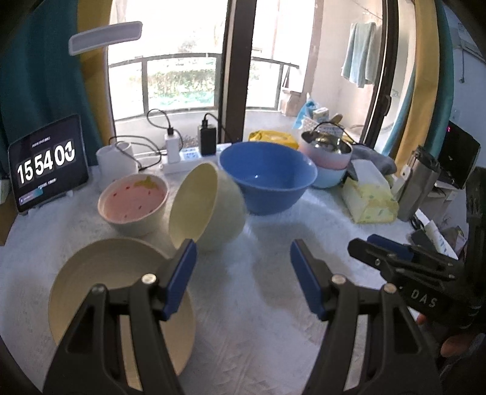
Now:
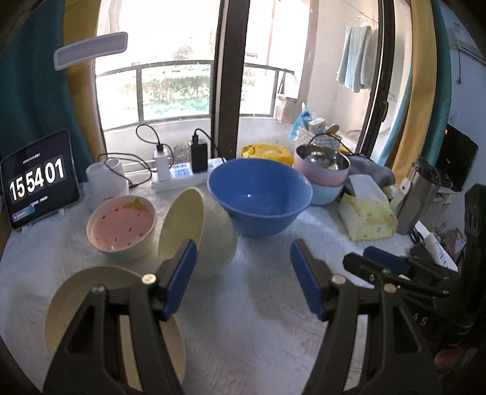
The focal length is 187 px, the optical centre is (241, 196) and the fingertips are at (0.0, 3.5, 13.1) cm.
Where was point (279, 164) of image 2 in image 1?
[285, 147]
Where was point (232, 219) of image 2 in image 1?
[242, 193]
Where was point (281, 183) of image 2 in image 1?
[287, 163]
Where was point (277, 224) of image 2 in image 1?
[284, 200]
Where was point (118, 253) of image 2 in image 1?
[129, 227]
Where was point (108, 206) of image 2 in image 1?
[120, 184]
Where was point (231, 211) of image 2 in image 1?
[242, 185]
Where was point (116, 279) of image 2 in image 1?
[126, 251]
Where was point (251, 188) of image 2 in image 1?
[259, 169]
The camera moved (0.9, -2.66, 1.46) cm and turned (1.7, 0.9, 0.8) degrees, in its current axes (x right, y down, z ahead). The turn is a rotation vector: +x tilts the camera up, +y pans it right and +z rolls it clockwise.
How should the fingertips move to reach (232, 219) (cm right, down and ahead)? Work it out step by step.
Match in image 1: (242, 193)
Lens distortion: small
Without the rotation = (242, 193) rotated by (-1.7, -0.9, -0.8) degrees = (239, 199)
Disparity in y = 199 - 219 = -20 px
Pixels from centre = 199 - 196 = 3 px
Depth = (focal length * move down - pixels from centre * move ahead) / disparity = (187 * (-2.66) - 3 * 1.46) / (-20) = (-497.42 - 4.38) / (-20) = -501.8 / (-20) = 25.1 cm
Right of the camera = (x - centre x) * depth / focal length = (232 - 241) * 25.1 / 187 = -1.2 cm
Down from the camera = (y - centre y) * depth / focal length = (219 - 196) * 25.1 / 187 = 3.1 cm
Offset = (right, down, depth) - fingertips = (-1.2, 3.1, 25.1) - (0.0, 3.5, 13.1) = (-1.2, -0.4, 12.0) cm
Between the fingers? no
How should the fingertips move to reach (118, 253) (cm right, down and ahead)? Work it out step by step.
Match in image 1: (129, 227)
Lens distortion: too large to triangulate
Depth by eye ≈ 19.4 cm
Right of the camera ≈ -15.8 cm
Down from the camera ≈ 7.4 cm
Offset = (right, down, depth) - fingertips = (-15.8, 7.4, 19.4) - (0.0, 3.5, 13.1) = (-15.8, 3.9, 6.3) cm
Between the fingers? no
